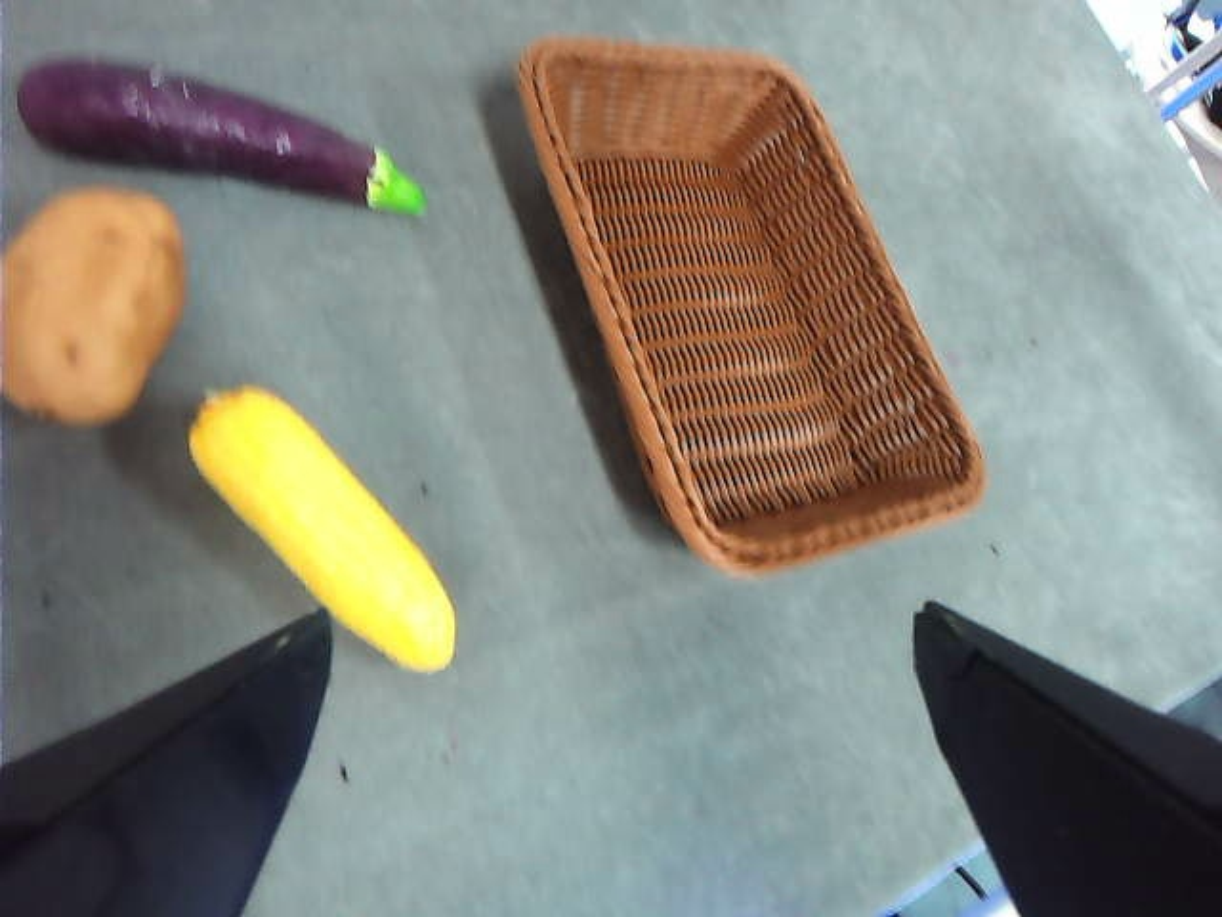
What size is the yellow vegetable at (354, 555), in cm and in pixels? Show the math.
Real size ≈ 13.7 cm
Opposite edges: (209, 400), (450, 658)
Size in pixels = √((450 − 209)² + (658 − 400)²) = 353 px
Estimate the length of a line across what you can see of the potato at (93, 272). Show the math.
Real size ≈ 9.1 cm
Opposite edges: (90, 423), (96, 188)
Size in pixels = √((96 − 90)² + (423 − 188)²) = 235 px
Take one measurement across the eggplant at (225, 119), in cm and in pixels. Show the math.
Real size ≈ 3.6 cm
Opposite edges: (216, 172), (231, 91)
Size in pixels = √((231 − 216)² + (172 − 91)²) = 82 px
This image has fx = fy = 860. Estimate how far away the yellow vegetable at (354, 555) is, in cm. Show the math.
Distance = focal length × real size / size in pixels = 860 × 13.7 / 353 = 33.4 cm
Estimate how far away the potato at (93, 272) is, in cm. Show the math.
Distance = focal length × real size / size in pixels = 860 × 9.1 / 235 = 33.3 cm
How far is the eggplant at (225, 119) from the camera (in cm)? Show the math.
Distance = focal length × real size / size in pixels = 860 × 3.6 / 82 = 37.8 cm
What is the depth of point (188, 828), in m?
0.095
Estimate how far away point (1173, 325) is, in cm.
72.6
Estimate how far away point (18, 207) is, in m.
0.368
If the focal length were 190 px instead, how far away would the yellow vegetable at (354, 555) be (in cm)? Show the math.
Distance = focal length × real size / size in pixels = 190 × 13.7 / 353 = 7.4 cm
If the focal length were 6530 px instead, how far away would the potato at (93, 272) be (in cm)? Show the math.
Distance = focal length × real size / size in pixels = 6530 × 9.1 / 235 = 252.9 cm
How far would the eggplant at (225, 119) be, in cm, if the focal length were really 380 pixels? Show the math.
Distance = focal length × real size / size in pixels = 380 × 3.6 / 82 = 16.7 cm
